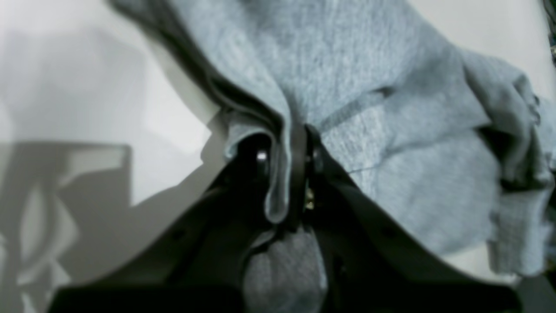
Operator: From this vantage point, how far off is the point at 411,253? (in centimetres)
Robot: ~5.6 cm
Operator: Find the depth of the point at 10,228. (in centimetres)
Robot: ~9.9 cm
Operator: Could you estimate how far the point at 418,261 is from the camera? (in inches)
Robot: ~2.1 in
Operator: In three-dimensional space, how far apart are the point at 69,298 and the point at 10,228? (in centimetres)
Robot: ~10.2 cm
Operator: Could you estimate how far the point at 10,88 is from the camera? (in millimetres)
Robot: ~95 mm
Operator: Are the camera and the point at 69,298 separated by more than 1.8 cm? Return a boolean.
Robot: True
